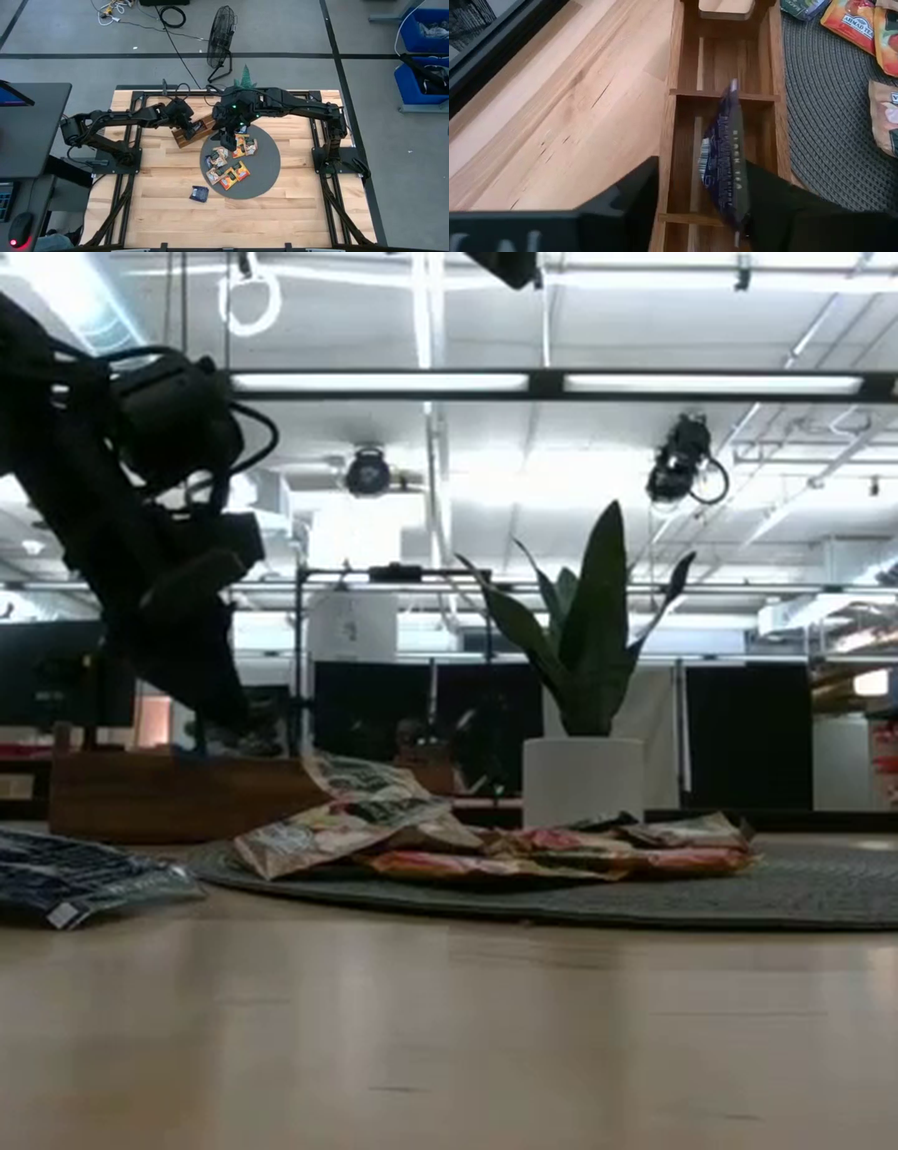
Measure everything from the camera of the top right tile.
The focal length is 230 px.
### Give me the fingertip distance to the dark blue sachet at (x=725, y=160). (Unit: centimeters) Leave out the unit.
2.1

